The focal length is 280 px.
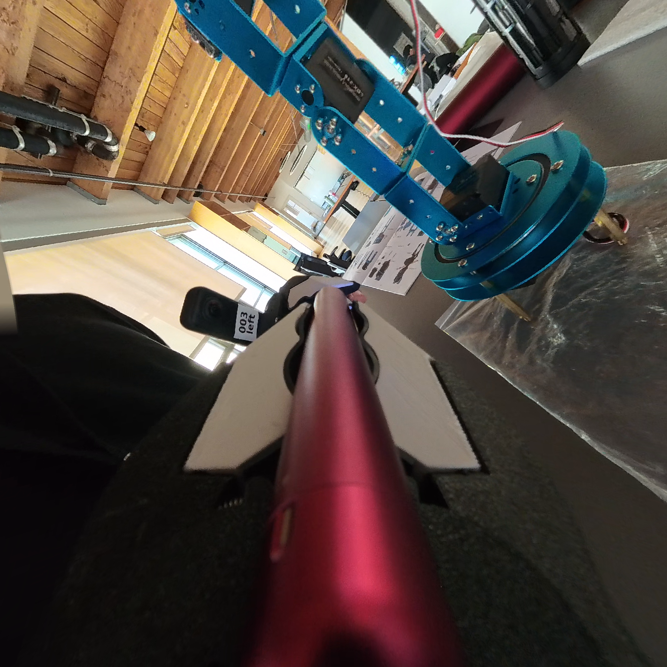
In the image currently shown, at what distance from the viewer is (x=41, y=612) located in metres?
0.16

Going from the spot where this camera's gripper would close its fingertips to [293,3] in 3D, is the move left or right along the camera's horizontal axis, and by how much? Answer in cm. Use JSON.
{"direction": "left", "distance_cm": 2.3}

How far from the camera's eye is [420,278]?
406 mm

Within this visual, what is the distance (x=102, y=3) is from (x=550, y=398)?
399.7 centimetres

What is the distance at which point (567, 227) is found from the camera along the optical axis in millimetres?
162

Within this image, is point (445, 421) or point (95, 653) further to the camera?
point (445, 421)

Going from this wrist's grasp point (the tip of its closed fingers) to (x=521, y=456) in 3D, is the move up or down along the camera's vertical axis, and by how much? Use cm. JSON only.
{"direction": "down", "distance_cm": 4.4}

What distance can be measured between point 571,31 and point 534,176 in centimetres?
35.1

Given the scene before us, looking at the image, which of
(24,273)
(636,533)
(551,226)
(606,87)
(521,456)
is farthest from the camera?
(24,273)

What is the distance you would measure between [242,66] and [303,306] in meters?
0.15

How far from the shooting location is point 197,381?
0.38 metres

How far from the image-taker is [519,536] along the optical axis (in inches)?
2.03

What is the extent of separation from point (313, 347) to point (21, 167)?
2803 millimetres

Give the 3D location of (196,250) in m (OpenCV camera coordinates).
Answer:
(-2.201, -1.327, 4.483)

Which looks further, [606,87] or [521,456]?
[606,87]

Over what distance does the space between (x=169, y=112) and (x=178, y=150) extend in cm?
43.1

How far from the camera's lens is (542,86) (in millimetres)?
380

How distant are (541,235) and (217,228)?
5278 millimetres

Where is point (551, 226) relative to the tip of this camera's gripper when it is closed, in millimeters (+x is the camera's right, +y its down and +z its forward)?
(125, -46, 7)

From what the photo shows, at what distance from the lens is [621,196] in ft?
0.67

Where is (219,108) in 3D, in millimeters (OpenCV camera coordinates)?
(-1905, -3760, 4670)

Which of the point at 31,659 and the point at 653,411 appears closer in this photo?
the point at 31,659

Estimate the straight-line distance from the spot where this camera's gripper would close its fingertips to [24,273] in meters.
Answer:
2.68

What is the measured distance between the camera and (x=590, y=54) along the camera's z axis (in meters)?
0.32

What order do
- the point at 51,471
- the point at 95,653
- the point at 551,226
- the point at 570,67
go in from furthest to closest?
1. the point at 570,67
2. the point at 51,471
3. the point at 551,226
4. the point at 95,653

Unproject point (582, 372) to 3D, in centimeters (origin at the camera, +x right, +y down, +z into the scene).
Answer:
(14.9, 2.3, 16.7)

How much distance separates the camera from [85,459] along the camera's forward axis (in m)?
0.24
